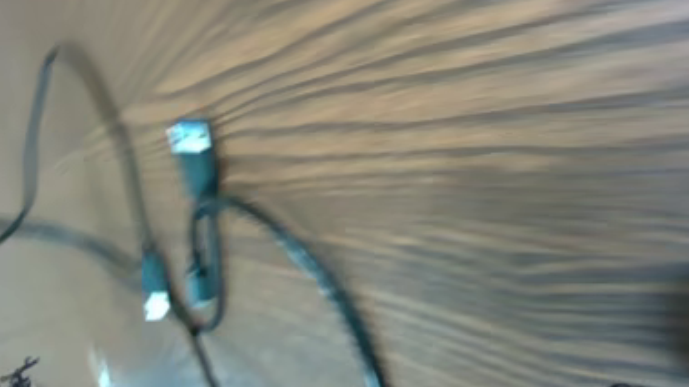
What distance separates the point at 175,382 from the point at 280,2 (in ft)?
1.356

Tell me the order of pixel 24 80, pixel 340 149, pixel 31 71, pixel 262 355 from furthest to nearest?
1. pixel 24 80
2. pixel 31 71
3. pixel 262 355
4. pixel 340 149

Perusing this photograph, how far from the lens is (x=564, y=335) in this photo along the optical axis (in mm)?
123

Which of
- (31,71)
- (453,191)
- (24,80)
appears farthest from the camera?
(24,80)

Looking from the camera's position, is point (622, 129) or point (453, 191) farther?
point (453, 191)

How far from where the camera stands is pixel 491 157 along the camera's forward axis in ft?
0.400

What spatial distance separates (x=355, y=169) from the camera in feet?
0.537

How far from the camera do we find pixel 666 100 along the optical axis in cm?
9.0

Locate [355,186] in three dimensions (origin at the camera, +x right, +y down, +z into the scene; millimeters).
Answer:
(3, -2, 166)

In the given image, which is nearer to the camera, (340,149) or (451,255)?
(451,255)

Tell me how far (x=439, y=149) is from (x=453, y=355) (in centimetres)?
5.7

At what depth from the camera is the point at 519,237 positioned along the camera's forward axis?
0.124 m

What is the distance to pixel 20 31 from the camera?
539mm

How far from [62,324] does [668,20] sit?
40.37 inches

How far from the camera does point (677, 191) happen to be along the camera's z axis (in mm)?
94

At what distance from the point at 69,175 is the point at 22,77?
0.143m

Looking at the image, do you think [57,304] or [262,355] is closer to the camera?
[262,355]

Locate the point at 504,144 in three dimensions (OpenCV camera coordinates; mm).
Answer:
(31, -10, 118)

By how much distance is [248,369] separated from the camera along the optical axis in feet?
1.020

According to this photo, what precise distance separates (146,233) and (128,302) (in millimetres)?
203

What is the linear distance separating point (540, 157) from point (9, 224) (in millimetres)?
979

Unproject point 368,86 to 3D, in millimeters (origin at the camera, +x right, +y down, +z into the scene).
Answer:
(6, -26, 146)

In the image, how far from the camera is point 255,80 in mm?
193
